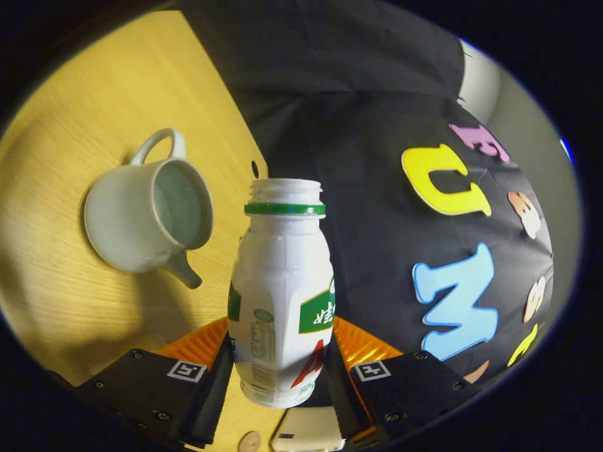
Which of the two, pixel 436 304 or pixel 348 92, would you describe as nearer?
pixel 436 304

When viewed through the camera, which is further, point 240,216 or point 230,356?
point 240,216

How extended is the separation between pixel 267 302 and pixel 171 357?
2.55 inches

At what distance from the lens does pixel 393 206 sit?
0.500 m

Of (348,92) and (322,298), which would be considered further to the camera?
(348,92)

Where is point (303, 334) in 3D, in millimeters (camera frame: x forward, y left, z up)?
(85, -2, -59)

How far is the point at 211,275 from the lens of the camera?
0.837 ft

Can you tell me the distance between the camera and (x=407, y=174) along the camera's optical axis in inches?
20.92

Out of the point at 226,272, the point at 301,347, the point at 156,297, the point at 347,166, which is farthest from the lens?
the point at 347,166

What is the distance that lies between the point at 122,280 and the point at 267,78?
870 millimetres

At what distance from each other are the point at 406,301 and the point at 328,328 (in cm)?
40.4

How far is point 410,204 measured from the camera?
49.3cm

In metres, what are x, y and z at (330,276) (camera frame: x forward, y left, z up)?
(0.095, -0.014, -0.028)

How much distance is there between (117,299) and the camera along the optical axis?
0.330ft

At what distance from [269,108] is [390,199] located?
543 mm

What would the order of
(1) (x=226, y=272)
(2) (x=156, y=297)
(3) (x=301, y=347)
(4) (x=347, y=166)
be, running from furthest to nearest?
(4) (x=347, y=166) > (1) (x=226, y=272) > (2) (x=156, y=297) > (3) (x=301, y=347)

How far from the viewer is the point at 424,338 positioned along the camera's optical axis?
1.142ft

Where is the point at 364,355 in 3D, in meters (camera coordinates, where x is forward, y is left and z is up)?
(0.082, -0.036, -0.076)

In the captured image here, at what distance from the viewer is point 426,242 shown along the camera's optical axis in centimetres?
44.2

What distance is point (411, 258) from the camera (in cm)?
43.4

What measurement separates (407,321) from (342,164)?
52.7 centimetres

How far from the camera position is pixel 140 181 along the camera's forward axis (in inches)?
2.68

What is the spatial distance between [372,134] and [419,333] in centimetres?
68.9
